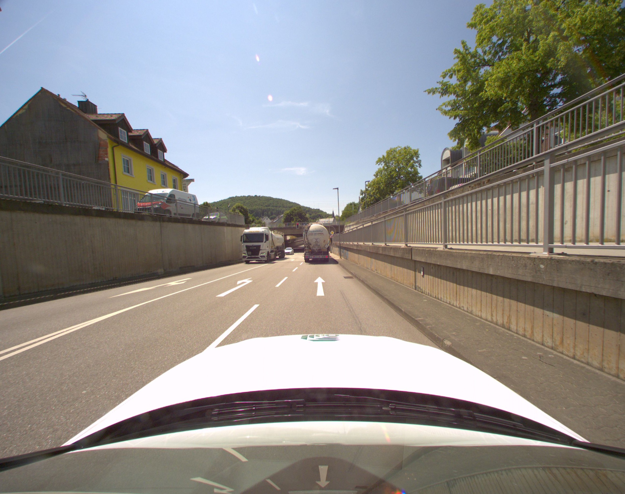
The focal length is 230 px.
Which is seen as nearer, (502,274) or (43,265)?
(502,274)

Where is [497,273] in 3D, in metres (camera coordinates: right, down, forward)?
(2.80, 0.43, 3.62)

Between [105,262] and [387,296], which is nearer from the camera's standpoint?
[387,296]

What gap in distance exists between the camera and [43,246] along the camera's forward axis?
27.2 ft

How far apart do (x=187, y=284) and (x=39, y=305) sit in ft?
14.0

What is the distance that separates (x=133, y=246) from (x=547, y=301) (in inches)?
618

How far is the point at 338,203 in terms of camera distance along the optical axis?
27.3 metres

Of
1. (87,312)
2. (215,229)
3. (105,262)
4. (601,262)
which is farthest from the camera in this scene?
(215,229)

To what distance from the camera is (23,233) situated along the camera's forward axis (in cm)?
770

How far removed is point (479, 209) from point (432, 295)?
257 centimetres

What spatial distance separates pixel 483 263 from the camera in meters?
3.95

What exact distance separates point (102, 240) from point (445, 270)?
44.8 ft

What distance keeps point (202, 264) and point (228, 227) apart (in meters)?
7.09

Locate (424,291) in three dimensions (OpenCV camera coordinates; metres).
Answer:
(2.96, 1.23, 6.45)

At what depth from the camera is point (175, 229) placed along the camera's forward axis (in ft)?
52.7

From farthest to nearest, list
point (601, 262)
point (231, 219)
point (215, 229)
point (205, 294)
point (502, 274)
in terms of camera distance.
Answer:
point (231, 219), point (215, 229), point (205, 294), point (502, 274), point (601, 262)

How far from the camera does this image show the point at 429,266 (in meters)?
6.14

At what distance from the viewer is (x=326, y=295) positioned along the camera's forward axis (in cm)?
736

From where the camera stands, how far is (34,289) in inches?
314

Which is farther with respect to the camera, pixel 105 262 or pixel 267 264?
pixel 267 264

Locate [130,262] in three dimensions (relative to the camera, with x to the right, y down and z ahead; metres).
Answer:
(-9.62, 0.86, 12.09)

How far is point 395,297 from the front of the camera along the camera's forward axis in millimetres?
6092

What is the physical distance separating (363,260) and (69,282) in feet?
45.8
